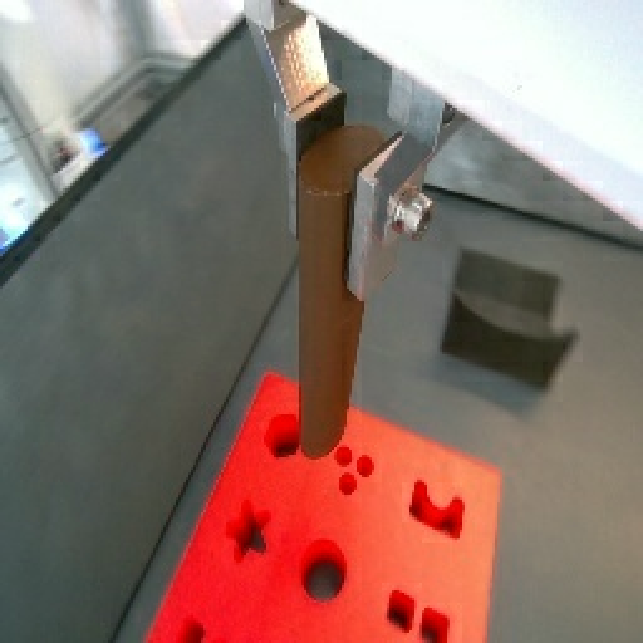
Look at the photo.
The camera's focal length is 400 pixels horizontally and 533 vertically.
### Estimate how far from the lens the spot at pixel 541,239 is. (Unit: mm) A rough figure will do.
548 millimeters.

### Let me know how far beyond the spot at pixel 400,516 the spot at pixel 242,199 sits along the viewing direction. (Unit: mm) A rough figure will do.
170 millimeters.

### Of the spot at pixel 315,571 and the spot at pixel 335,126, which sits deeper in the scene?
The spot at pixel 315,571.

